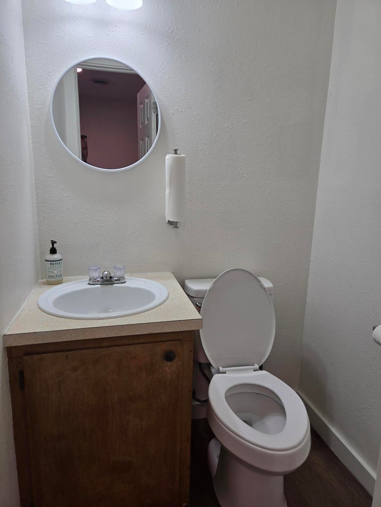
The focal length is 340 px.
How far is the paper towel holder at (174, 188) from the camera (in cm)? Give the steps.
Edge pixels: (175, 148), (175, 228)
Physical size ≈ 35.8 cm
Size in the image = 228 − 148 = 80 px
Depth = focal length × physical size ÷ size in the image = 340 × 35.8 ÷ 80 = 152.1 cm
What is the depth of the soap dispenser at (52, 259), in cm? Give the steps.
Edge pixels: (52, 240), (55, 284)
Physical size ≈ 19.0 cm
Size in the image = √((55 − 52)² + (284 − 240)²) = 44 px
Depth = focal length × physical size ÷ size in the image = 340 × 19.0 ÷ 44 = 146.8 cm
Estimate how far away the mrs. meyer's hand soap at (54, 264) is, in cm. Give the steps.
Edge pixels: (52, 239), (54, 284)
Physical size ≈ 19.0 cm
Size in the image = √((54 − 52)² + (284 − 239)²) = 45 px
Depth = focal length × physical size ÷ size in the image = 340 × 19.0 ÷ 45 = 143.6 cm
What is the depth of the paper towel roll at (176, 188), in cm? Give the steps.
Edge pixels: (175, 154), (175, 222)
Physical size ≈ 30.1 cm
Size in the image = 222 − 154 = 68 px
Depth = focal length × physical size ÷ size in the image = 340 × 30.1 ÷ 68 = 150.5 cm
